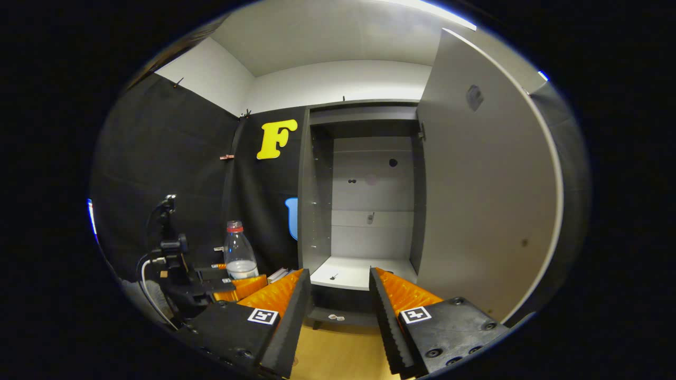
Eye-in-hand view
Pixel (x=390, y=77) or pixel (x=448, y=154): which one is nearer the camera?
Pixel (x=448, y=154).

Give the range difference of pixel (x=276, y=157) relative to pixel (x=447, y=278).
Approximately 0.751 metres.

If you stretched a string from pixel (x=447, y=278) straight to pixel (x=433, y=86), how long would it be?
Approximately 0.486 metres.

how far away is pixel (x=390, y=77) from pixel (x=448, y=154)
Approximately 1.230 metres.

